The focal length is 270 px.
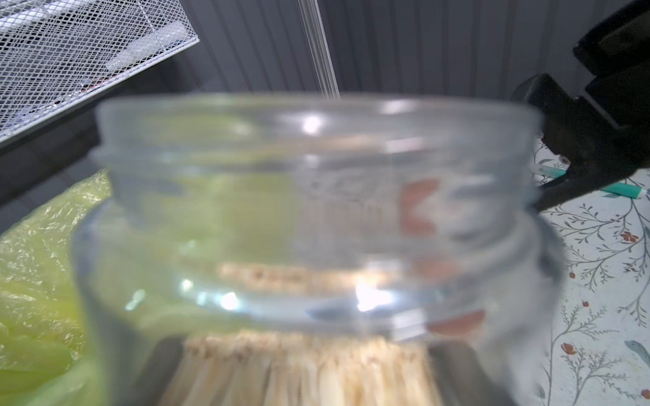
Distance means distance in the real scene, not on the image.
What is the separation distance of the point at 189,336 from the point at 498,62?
672mm

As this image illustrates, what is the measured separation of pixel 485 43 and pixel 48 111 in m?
0.718

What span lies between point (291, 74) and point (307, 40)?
4.26 inches

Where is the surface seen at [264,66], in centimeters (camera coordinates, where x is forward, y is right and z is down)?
(64.9, -15.4, -32.1)

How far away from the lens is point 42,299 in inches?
9.92

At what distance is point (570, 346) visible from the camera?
1.061 feet

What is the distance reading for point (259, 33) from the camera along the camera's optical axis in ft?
2.017

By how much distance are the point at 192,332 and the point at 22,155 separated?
1.458ft

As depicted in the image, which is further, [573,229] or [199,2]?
[199,2]

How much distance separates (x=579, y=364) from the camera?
12.23 inches

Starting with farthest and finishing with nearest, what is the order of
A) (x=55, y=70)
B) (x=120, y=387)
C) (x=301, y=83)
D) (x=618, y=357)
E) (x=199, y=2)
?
(x=301, y=83) > (x=199, y=2) > (x=55, y=70) > (x=618, y=357) > (x=120, y=387)

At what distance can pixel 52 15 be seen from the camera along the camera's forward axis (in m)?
0.334

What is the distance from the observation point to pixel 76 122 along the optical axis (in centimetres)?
40.3

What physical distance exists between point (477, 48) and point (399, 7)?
18.4 centimetres

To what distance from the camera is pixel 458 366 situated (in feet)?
0.260

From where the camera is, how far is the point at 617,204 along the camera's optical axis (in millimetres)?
421

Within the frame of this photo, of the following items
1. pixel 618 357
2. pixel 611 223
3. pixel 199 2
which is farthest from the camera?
pixel 199 2

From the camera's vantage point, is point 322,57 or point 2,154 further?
point 322,57

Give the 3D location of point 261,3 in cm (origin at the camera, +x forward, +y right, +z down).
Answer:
(60.1, -15.0, -43.8)

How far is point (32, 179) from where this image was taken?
14.97 inches

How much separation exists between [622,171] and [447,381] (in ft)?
0.448

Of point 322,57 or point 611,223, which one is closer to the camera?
point 611,223

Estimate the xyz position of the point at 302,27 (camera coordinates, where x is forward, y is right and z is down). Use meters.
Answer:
(0.712, -0.063, -0.450)
